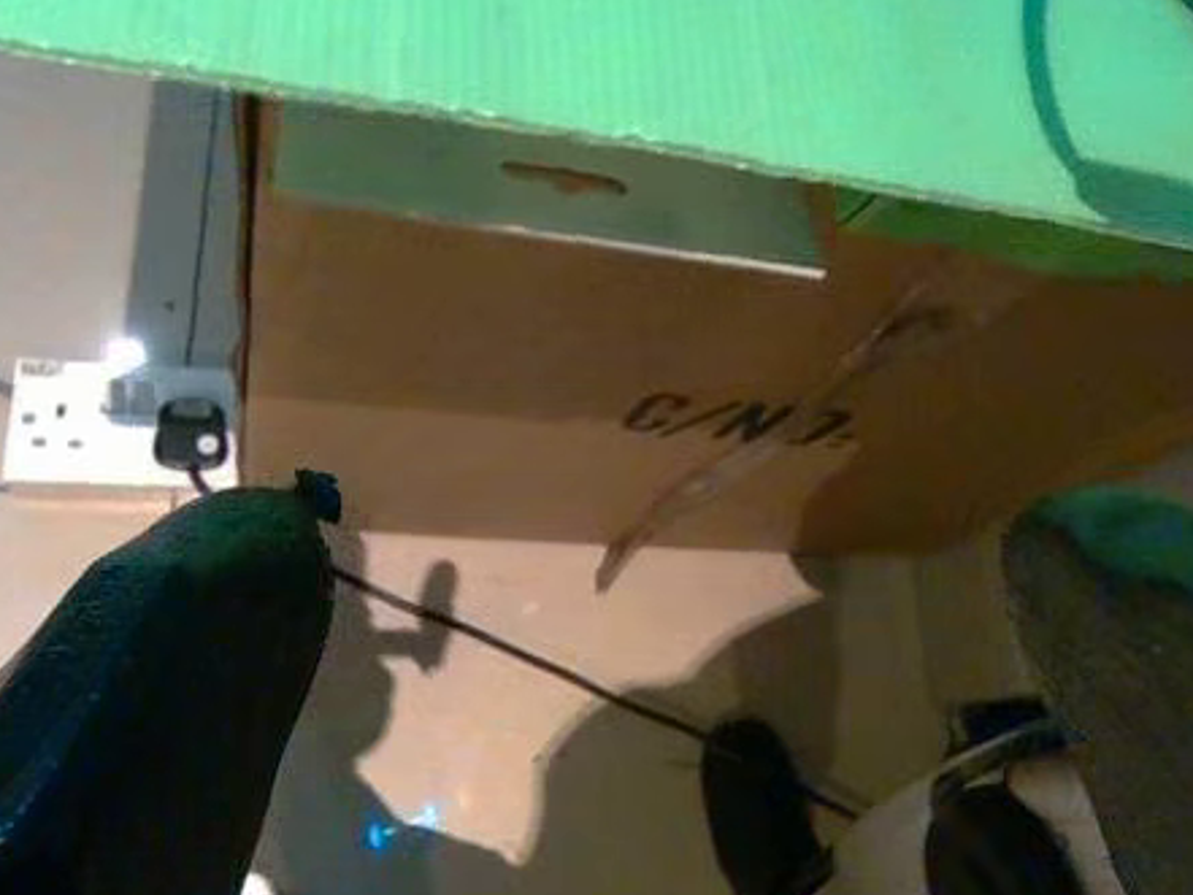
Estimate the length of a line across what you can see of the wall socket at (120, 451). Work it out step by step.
True size: about 7.6 cm
Edges: (119, 495), (123, 373)
Size in the image = sqrt((123 - 119)^2 + (495 - 373)^2) = 122 px
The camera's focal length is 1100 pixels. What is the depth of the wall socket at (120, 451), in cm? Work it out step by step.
Depth = focal length * true size / size in the image = 1100 * 7.6 / 122 = 68.5 cm
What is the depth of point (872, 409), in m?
0.54
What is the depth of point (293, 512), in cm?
9.5
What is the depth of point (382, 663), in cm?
71.5
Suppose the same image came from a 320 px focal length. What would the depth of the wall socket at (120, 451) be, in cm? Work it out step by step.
Depth = focal length * true size / size in the image = 320 * 7.6 / 122 = 19.9 cm
